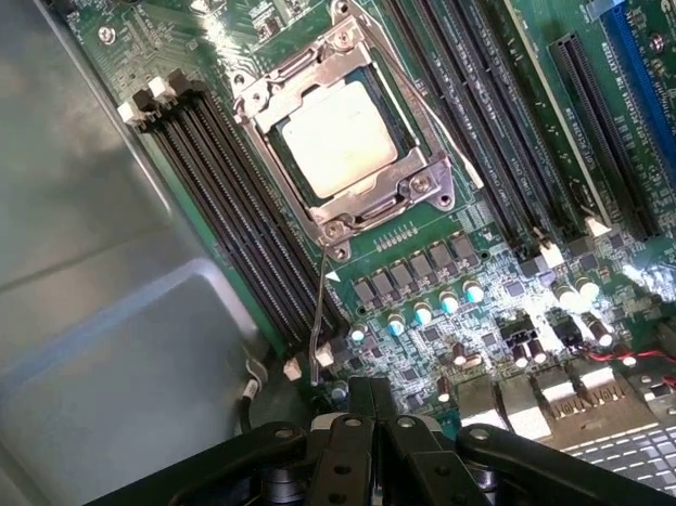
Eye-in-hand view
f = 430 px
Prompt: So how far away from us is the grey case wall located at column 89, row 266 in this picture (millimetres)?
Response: Looks like 161 millimetres.

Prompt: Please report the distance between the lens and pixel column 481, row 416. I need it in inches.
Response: 7.7 inches or so.

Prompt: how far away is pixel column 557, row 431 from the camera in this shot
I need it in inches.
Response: Looks like 7.6 inches.

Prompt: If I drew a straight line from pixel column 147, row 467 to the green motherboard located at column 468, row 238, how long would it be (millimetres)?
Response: It's about 158 millimetres.

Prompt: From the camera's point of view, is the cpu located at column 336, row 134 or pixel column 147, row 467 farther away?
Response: Farther: the cpu located at column 336, row 134

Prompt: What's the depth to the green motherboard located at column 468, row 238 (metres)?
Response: It's about 0.197 metres away.

